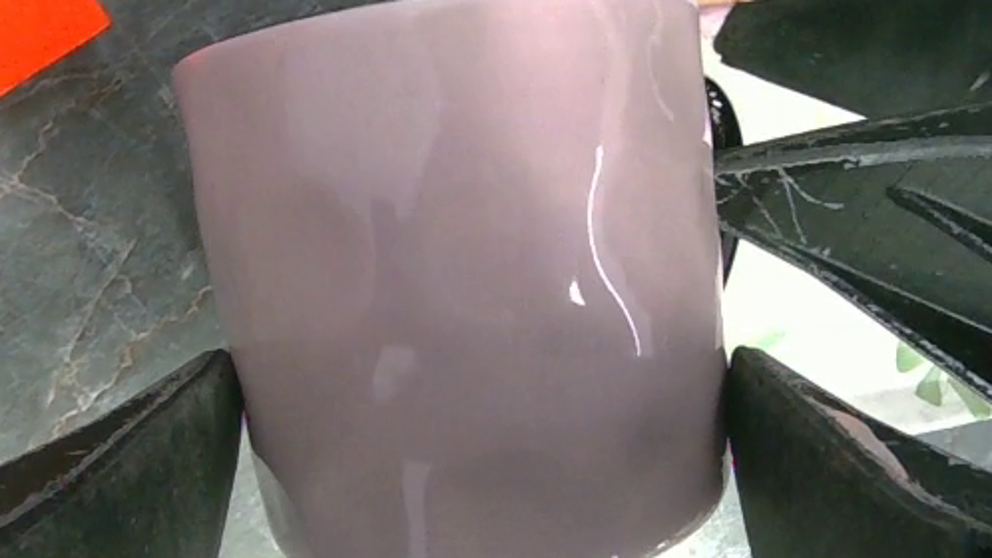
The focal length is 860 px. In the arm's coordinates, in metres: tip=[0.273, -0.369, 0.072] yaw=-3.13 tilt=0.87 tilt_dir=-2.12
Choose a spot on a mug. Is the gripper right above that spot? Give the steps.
Mug: pixel (455, 190)
Going straight down, the gripper lands at: (484, 368)
Offset right in the image: about -0.020 m
Offset up in the image: about 0.033 m
Image right, in the arm's axes = (cos(yaw), sin(yaw)) = (cos(-3.13), sin(-3.13)) = (-1.000, -0.012)
Image up, in the arm's axes = (-sin(yaw), cos(yaw)) = (0.012, -1.000)
Move = offset right * image right + offset up * image up = -0.020 * (-1.000, -0.012) + 0.033 * (0.012, -1.000) = (0.020, -0.033) m
Goal = tip + move = (0.273, -0.369) + (0.020, -0.033) = (0.293, -0.402) m
Length of the move = sqrt(0.020^2 + (-0.033)^2) = 0.039 m
Lined up (within 0.02 m)? 0.039 >= 0.02, so no
